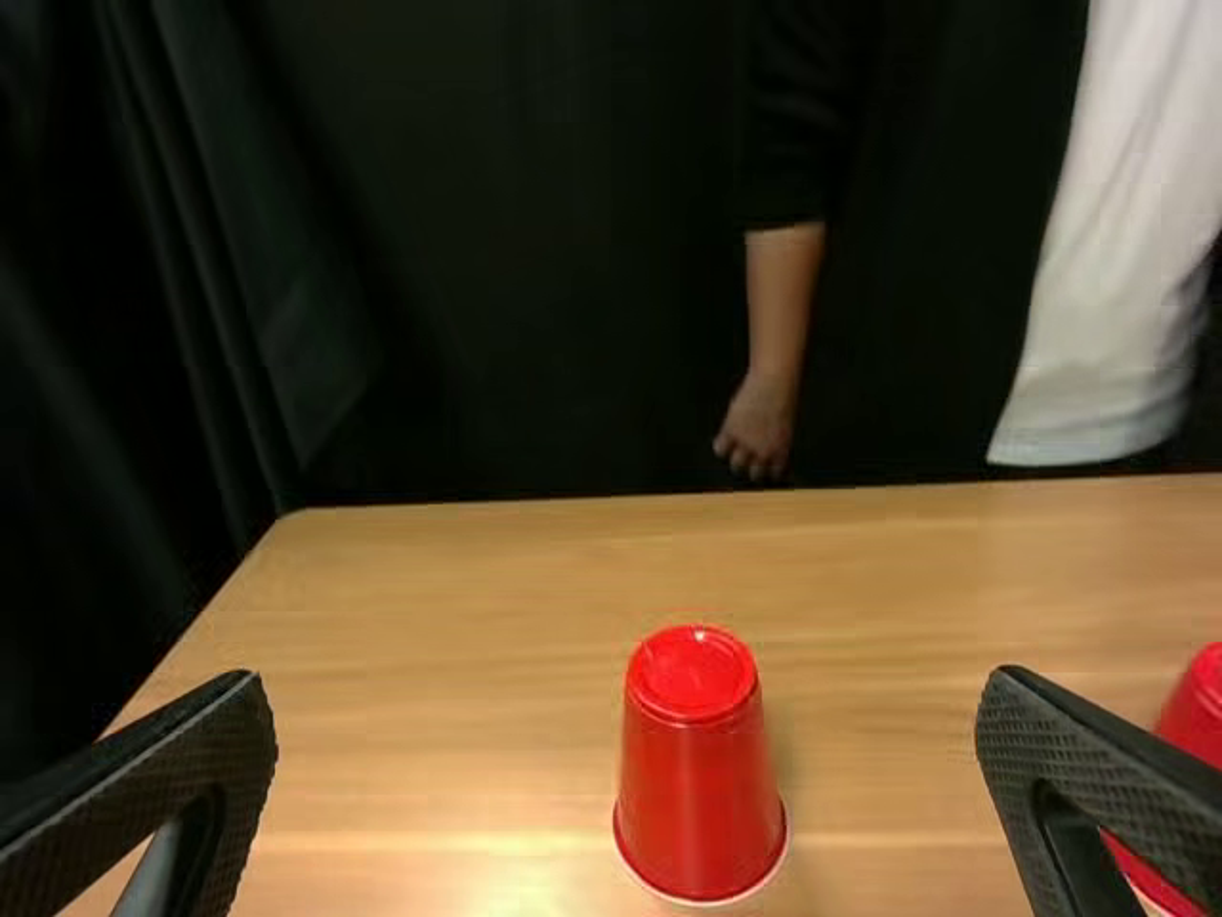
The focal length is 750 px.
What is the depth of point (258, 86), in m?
0.624
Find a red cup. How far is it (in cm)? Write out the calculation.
Pixel: (701, 835)
Endpoints: (621, 780), (767, 751)
Size in the image = sqrt((767 - 621)^2 + (780 - 751)^2) = 149 px
Physical size ≈ 7.3 cm
Depth = focal length * physical size / size in the image = 750 * 7.3 / 149 = 36.7 cm
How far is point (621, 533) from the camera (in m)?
0.649
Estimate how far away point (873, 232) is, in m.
0.633
